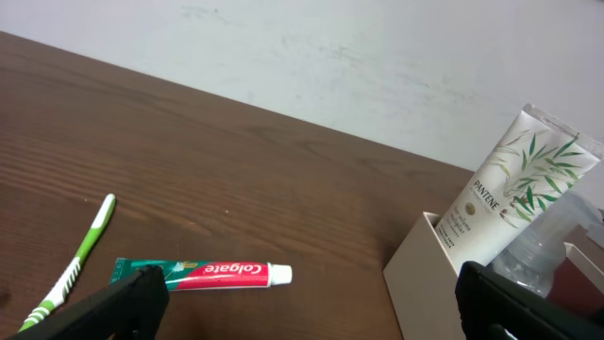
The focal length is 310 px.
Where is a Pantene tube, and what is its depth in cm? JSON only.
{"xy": [542, 156], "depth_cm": 20.9}
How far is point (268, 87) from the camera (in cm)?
58.8
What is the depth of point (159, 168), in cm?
36.9
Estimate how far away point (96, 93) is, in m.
0.465
